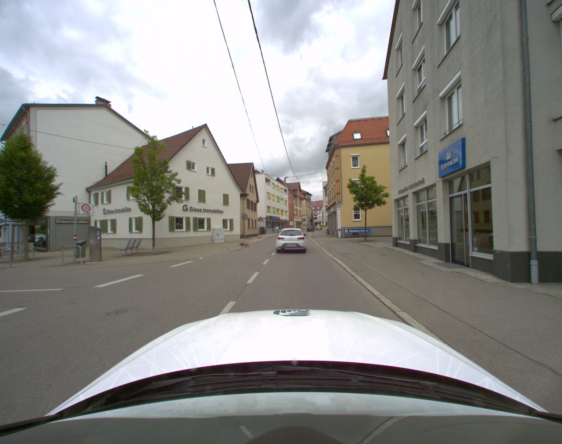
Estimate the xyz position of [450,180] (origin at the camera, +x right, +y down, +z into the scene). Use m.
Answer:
(6.08, -1.46, 7.78)

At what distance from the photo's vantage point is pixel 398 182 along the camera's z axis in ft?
41.9

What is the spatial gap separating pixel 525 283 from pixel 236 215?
21.9 m

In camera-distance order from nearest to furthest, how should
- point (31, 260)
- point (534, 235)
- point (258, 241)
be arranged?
1. point (534, 235)
2. point (31, 260)
3. point (258, 241)

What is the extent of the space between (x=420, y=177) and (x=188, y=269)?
34.3 ft

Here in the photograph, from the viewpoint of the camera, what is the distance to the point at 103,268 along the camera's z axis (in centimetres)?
973

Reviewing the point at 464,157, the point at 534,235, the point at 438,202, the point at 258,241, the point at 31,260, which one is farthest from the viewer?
the point at 258,241

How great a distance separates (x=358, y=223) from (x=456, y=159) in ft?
64.5

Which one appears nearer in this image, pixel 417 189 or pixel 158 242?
pixel 417 189

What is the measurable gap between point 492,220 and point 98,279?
37.6ft

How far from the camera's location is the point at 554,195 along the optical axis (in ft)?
16.3

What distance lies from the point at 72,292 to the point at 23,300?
79 cm

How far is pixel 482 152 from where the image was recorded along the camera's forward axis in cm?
589

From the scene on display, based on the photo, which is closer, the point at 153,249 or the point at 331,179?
the point at 153,249

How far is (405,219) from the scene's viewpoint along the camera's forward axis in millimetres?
12284

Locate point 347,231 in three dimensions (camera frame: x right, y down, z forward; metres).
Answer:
(7.82, 1.13, 25.68)

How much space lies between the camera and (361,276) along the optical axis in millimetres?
6408

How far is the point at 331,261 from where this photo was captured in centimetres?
956

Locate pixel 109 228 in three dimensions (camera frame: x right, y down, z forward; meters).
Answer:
(-14.75, 0.58, 19.82)

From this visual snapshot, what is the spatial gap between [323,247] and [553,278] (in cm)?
1169

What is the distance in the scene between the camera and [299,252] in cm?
1308

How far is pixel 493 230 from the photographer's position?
543cm

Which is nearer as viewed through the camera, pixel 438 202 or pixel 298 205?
pixel 438 202
